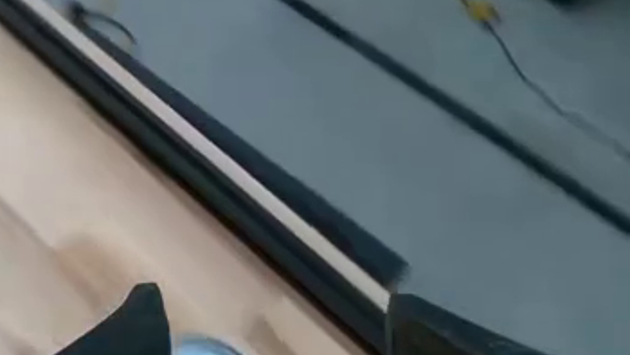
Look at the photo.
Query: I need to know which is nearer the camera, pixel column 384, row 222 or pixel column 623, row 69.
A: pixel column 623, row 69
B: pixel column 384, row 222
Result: B
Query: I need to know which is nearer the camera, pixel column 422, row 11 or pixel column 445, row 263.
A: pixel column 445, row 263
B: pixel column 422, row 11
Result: A
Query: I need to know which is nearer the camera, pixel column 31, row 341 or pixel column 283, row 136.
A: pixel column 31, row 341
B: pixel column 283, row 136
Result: A
